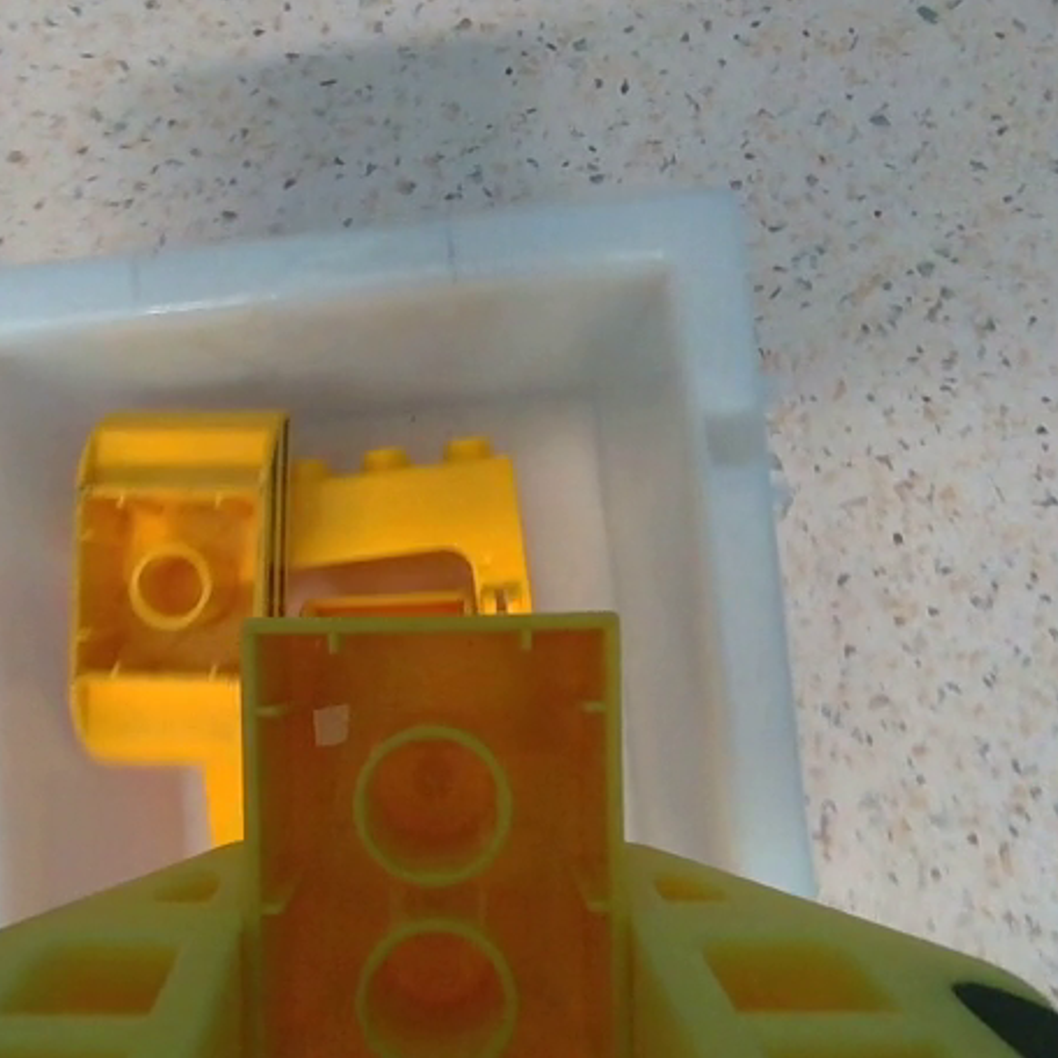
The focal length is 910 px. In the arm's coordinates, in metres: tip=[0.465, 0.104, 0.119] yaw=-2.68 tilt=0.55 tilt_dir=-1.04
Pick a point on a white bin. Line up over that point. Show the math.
White bin: pixel (722, 448)
Spot straight below the gripper: (436, 889)
Gap right in the image ~ 0.037 m
Gap up in the image ~ 0.051 m
Image right, in the arm's axes = (cos(yaw), sin(yaw)) = (cos(-2.68), sin(-2.68)) = (-0.895, -0.445)
Image up, in the arm's axes = (-sin(yaw), cos(yaw)) = (0.445, -0.895)
Move = gap right * image right + gap up * image up = 0.037 * (-0.895, -0.445) + 0.051 * (0.445, -0.895) = (-0.010, -0.062) m
Target = tip + move = (0.465, 0.104) + (-0.010, -0.062) = (0.455, 0.042) m
Length of the move = sqrt((-0.010)**2 + (-0.062)**2) = 0.063 m
Lined up before moving (within 0.02 m)? 0.063 >= 0.02, so no
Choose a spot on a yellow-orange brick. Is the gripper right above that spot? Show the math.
Yellow-orange brick: pixel (432, 799)
Spot straight below the gripper: (436, 889)
Gap right in the image ~ 0.000 m
Gap up in the image ~ 0.011 m
Image right, in the arm's axes = (cos(yaw), sin(yaw)) = (cos(-2.68), sin(-2.68)) = (-0.895, -0.445)
Image up, in the arm's axes = (-sin(yaw), cos(yaw)) = (0.445, -0.895)
Move = gap right * image right + gap up * image up = 0.000 * (-0.895, -0.445) + 0.011 * (0.445, -0.895) = (0.005, -0.010) m
Target = tip + move = (0.465, 0.104) + (0.005, -0.010) = (0.470, 0.094) m
Length of the move = sqrt(0.005**2 + (-0.010)**2) = 0.011 m
Lined up (within 0.02 m)? 0.011 < 0.02, so yes
